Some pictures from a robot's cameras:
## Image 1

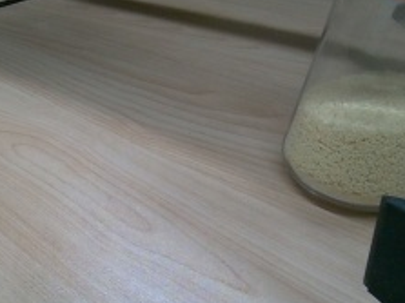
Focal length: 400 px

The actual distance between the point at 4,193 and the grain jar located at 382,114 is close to 0.169 m.
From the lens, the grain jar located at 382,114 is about 0.171 m away.
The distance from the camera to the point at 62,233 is 0.160 m.
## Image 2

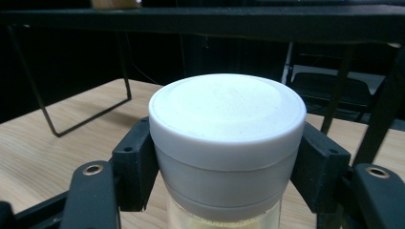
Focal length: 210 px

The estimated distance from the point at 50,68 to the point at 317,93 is 1.375 m.
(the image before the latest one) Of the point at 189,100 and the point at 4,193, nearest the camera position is the point at 4,193.
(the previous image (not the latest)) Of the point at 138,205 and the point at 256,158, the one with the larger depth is the point at 256,158.
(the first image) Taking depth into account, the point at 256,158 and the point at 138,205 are 0.075 m apart.
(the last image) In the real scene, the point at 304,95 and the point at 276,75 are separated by 1.024 m, point to point.
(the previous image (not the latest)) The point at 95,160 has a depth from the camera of 0.206 m.
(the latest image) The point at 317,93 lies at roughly 1.033 m from the camera.
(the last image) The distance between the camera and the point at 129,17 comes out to 0.180 m.
